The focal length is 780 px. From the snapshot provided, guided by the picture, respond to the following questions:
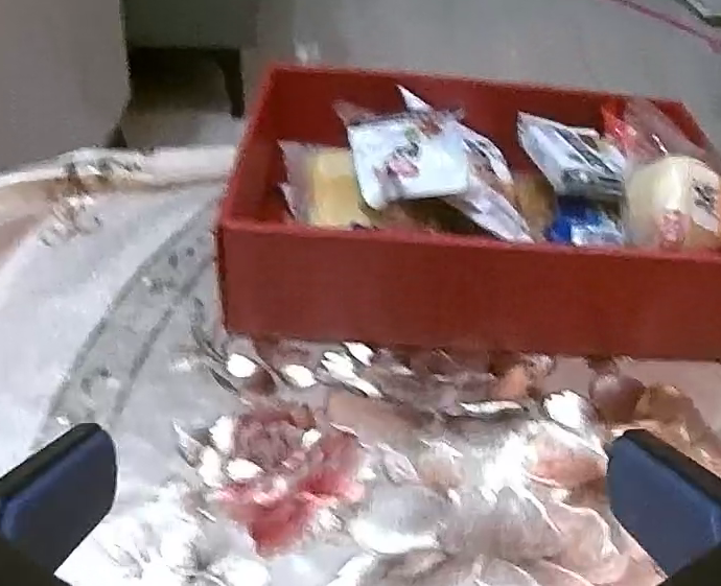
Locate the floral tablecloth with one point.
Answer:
(355, 501)

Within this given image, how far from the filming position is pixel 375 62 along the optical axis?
1.267 m

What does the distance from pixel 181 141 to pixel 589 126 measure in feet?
2.224

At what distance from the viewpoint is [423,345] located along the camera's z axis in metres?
0.389

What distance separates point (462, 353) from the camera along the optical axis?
15.38 inches

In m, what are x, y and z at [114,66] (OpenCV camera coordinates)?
(-0.280, -0.255, 0.826)

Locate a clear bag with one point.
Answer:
[679,204]

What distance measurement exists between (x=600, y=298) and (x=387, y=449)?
126mm

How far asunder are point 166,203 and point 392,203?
16.3 cm

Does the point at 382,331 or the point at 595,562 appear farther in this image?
the point at 382,331

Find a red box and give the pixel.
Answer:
(491, 298)

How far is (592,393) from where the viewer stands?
376mm

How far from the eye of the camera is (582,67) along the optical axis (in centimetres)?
130.4

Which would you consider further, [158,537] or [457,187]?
[457,187]

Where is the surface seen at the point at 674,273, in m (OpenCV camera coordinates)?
(0.152, -0.008, 0.354)

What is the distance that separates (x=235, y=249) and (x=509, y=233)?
0.460 feet

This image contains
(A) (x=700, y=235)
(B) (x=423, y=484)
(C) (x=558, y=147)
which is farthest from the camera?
(C) (x=558, y=147)

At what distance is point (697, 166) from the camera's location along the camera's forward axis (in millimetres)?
372

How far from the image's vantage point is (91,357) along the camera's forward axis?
0.372m

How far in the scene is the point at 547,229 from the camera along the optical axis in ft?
1.362
